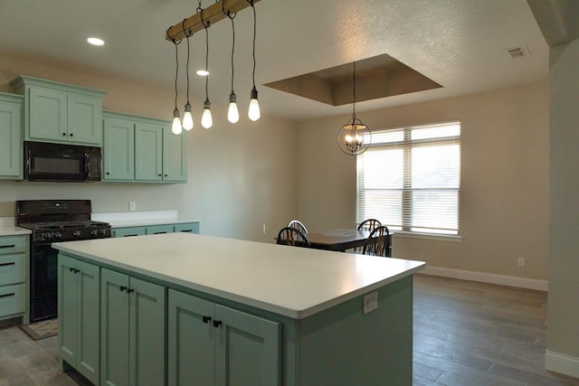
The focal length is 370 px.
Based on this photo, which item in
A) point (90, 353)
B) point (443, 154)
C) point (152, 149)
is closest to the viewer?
point (90, 353)

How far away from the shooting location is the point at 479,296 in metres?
4.54

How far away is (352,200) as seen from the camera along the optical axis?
21.7 feet

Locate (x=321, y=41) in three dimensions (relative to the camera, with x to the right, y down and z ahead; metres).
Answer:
(0.30, -1.43, 3.44)

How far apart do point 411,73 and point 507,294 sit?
321cm

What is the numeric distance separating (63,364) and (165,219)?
2.58 meters

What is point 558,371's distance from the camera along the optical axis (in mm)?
2635

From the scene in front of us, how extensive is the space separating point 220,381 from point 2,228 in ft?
11.4

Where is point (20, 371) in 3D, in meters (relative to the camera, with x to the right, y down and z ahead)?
(-1.94, 1.29, 2.64)

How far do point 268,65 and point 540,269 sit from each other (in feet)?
14.3

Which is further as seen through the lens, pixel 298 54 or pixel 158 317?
pixel 298 54

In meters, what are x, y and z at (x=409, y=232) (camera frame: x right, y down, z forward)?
(1.94, 0.64, 5.92)

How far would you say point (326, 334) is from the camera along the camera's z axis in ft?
4.50

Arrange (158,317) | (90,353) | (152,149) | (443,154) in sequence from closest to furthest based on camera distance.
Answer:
(158,317) < (90,353) < (152,149) < (443,154)

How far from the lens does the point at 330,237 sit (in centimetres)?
436

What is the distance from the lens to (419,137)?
5.81 metres

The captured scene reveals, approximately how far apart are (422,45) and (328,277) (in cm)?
281

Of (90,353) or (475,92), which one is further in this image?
(475,92)

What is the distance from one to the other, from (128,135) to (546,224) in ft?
17.8

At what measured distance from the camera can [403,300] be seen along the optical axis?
6.12ft

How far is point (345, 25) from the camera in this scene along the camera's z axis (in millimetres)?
3115

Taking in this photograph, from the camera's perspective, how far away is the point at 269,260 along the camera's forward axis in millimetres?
2043
